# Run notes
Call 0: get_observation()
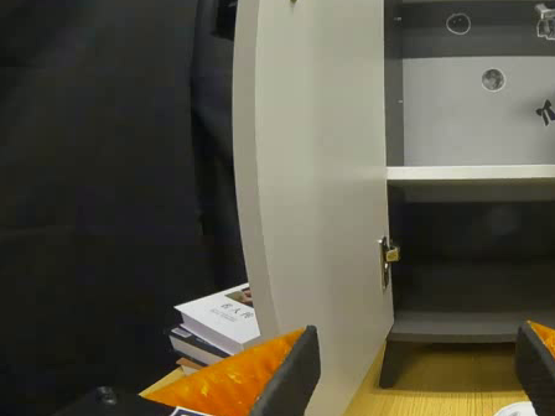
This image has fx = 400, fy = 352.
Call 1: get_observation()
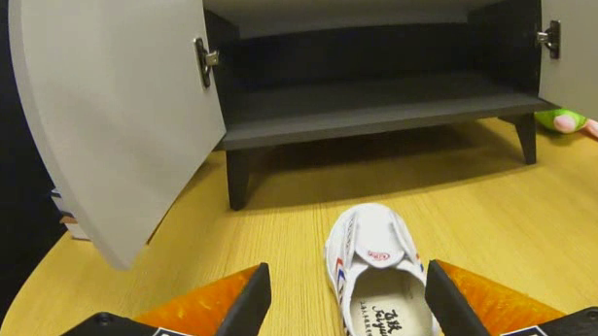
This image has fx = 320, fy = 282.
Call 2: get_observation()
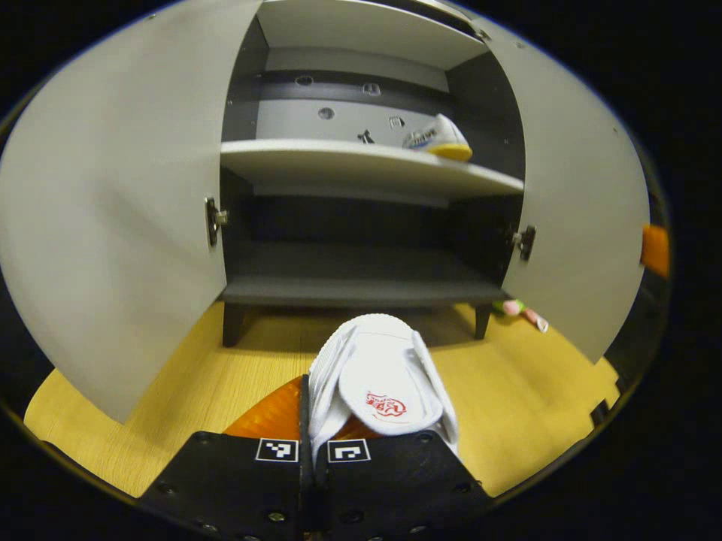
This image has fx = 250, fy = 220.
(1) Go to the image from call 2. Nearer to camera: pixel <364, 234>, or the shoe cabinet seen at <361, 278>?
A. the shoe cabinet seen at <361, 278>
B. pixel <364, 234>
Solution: A
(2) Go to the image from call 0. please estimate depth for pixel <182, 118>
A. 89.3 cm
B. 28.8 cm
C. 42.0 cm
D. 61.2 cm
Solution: A
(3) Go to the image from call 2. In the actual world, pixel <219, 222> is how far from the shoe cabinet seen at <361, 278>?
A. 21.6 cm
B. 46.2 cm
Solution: A
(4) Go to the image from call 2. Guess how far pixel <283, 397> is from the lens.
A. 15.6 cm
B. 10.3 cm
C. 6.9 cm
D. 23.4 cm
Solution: B
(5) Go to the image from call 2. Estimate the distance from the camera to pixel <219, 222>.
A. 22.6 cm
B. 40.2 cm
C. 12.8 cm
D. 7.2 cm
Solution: A
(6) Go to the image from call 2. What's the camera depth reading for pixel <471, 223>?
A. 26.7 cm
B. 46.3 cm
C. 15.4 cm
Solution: B
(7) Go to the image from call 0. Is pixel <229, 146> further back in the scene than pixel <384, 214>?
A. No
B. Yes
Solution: B
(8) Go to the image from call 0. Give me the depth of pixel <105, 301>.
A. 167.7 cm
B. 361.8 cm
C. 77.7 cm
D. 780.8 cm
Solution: C
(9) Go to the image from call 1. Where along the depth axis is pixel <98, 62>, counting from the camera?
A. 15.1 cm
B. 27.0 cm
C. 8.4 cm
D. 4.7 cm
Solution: A
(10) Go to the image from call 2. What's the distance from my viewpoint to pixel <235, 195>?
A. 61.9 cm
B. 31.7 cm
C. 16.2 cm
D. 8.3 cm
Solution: B
